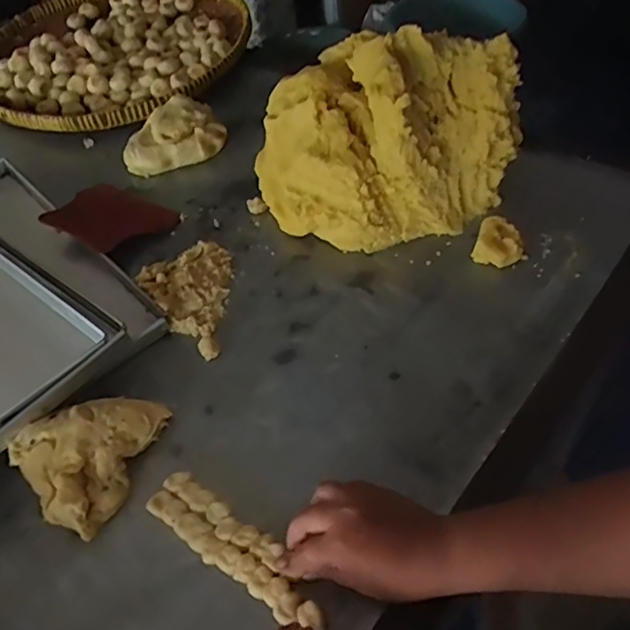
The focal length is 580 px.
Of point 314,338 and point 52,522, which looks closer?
point 52,522

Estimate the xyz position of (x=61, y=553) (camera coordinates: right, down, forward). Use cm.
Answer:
(-23.4, 22.0, 53.8)

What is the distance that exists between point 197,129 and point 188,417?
0.490m

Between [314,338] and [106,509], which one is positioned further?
[314,338]

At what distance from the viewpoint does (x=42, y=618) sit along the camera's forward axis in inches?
19.79

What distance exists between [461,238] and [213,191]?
0.373 metres

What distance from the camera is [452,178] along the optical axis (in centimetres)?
75.2

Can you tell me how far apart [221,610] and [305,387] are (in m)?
0.229

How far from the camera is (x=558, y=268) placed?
2.261ft

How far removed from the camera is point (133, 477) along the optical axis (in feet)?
1.915

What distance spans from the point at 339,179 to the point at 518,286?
25.3 cm

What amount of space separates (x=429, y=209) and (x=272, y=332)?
259 millimetres

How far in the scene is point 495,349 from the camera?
0.636 meters

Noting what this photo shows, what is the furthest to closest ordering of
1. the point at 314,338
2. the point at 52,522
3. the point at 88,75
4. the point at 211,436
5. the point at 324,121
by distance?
the point at 88,75, the point at 324,121, the point at 314,338, the point at 211,436, the point at 52,522

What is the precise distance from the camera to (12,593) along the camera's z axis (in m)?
0.519

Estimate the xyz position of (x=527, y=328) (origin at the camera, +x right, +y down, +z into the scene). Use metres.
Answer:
(0.237, 0.015, 0.651)

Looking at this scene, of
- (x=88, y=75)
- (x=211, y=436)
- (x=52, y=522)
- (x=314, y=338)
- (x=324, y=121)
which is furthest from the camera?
(x=88, y=75)

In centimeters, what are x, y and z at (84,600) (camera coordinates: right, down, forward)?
(-20.1, 24.9, 51.0)

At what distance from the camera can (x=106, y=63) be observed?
1.114 metres

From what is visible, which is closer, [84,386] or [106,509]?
[106,509]

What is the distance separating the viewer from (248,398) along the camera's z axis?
2.071 ft

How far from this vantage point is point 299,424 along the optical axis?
0.601m

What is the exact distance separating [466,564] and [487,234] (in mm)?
407
